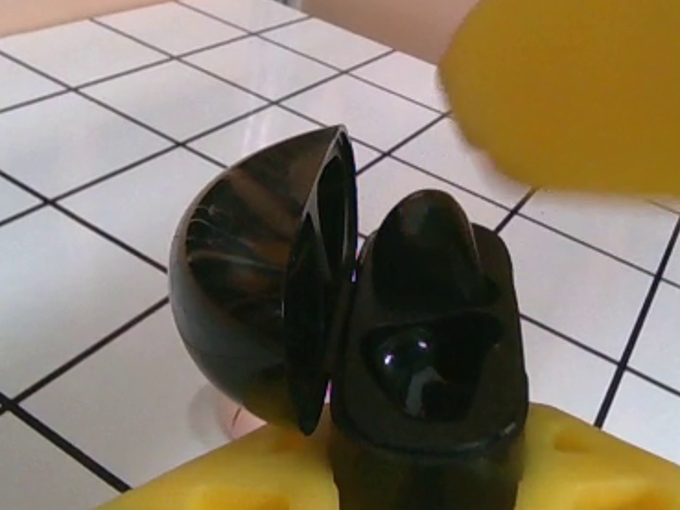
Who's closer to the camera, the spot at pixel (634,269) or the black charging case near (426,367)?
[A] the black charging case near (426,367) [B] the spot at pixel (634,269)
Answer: [A] the black charging case near (426,367)
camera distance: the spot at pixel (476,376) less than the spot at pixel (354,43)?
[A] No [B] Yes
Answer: [B] Yes
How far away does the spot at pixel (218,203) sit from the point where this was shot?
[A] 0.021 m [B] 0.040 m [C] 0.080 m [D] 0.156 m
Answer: [C] 0.080 m
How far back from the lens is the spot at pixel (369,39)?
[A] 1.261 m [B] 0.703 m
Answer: [B] 0.703 m
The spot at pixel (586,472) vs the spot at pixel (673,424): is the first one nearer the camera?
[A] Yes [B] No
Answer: [A] Yes
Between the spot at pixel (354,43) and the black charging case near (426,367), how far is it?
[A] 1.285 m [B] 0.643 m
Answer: [B] 0.643 m
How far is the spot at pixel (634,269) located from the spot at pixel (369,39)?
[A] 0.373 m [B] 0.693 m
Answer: [A] 0.373 m
